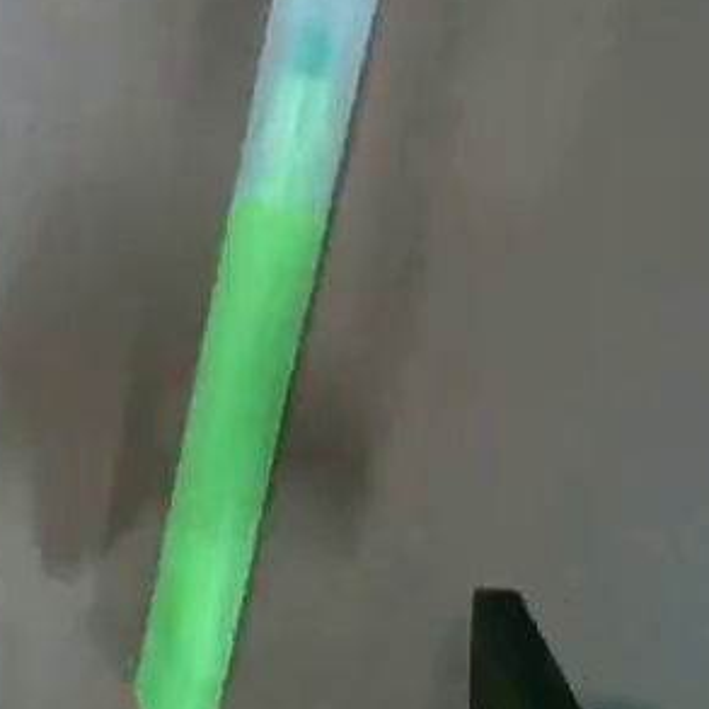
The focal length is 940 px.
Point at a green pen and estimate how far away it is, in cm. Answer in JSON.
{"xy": [325, 3], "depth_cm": 14.0}
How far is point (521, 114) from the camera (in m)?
0.149
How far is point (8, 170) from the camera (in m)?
0.153
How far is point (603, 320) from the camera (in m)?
0.157
